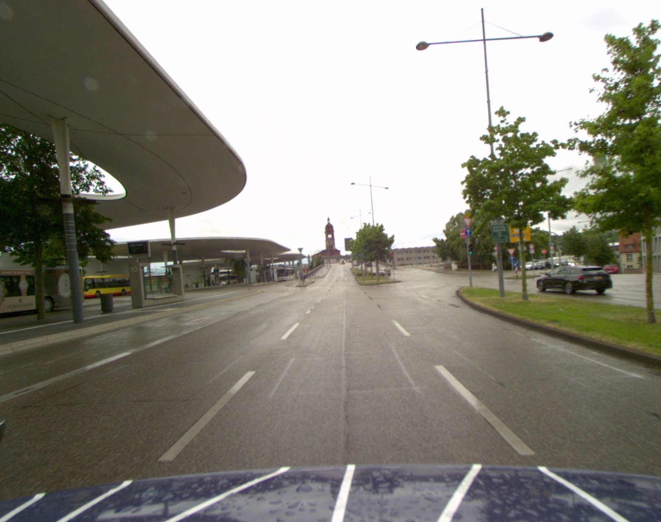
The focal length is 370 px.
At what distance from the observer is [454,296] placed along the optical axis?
21248 millimetres

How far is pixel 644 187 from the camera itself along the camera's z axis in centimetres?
755

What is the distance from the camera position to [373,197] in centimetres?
4763

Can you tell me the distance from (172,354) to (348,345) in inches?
156

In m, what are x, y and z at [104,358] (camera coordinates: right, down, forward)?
(-4.96, 2.17, 8.50)

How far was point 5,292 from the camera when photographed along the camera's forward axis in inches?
854

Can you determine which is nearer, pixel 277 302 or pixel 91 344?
pixel 91 344

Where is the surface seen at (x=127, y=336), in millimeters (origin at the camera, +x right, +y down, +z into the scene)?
(-6010, 2298, 11462)

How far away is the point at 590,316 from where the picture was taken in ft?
34.5

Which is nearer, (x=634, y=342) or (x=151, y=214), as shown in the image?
(x=634, y=342)

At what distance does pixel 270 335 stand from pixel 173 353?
109 inches

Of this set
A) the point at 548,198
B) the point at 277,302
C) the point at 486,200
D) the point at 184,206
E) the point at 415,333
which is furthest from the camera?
the point at 184,206

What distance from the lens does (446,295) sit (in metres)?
22.2

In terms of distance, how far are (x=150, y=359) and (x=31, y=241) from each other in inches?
540

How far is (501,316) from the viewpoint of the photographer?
37.5 feet

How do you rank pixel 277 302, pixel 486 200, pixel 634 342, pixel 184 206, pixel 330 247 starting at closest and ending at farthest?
pixel 634 342 → pixel 486 200 → pixel 277 302 → pixel 184 206 → pixel 330 247

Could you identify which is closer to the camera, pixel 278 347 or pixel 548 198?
pixel 278 347

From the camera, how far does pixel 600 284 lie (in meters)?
16.1

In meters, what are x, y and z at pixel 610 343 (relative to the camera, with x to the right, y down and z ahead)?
(5.47, 1.60, 6.85)

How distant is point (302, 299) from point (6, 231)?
14.2m

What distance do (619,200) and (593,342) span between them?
3.17 meters

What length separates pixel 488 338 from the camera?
8.69 meters

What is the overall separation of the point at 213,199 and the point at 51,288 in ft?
38.1
